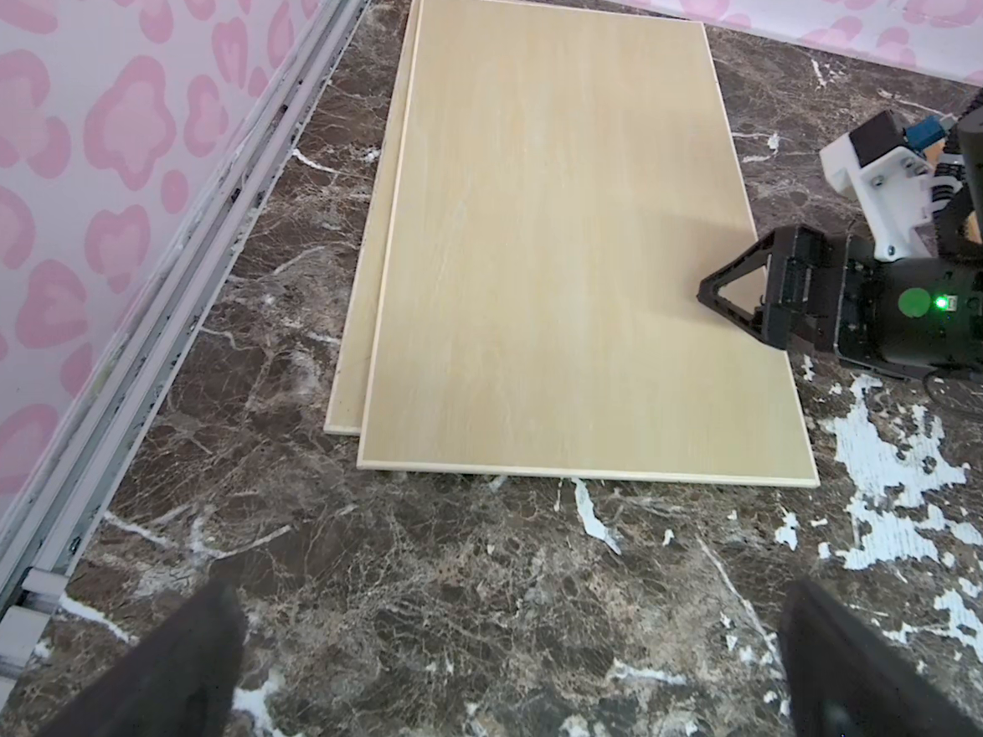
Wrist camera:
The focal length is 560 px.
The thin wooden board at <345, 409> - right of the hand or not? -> No
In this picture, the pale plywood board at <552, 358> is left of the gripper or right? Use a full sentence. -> Horizontally, the pale plywood board at <552, 358> is offset from the gripper to the right.
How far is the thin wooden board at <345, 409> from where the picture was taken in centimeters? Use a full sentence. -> From the look of it, the thin wooden board at <345, 409> is 37.0 cm from the camera.
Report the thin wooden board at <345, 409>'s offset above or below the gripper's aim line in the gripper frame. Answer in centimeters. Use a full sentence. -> The up/down offset of the thin wooden board at <345, 409> from the tool axis, in the gripper frame, is 14.6 cm down.
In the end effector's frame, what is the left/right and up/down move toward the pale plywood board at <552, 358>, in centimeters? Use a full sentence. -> To line the gripper up with the pale plywood board at <552, 358> in its own frame, it should move 3.1 cm right and 13.4 cm down.
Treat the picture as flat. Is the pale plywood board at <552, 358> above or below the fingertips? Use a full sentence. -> The pale plywood board at <552, 358> appears above the fingertips in the picture.
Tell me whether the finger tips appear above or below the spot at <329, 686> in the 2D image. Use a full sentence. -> In the 2D image, the finger tips are above the spot at <329, 686>.
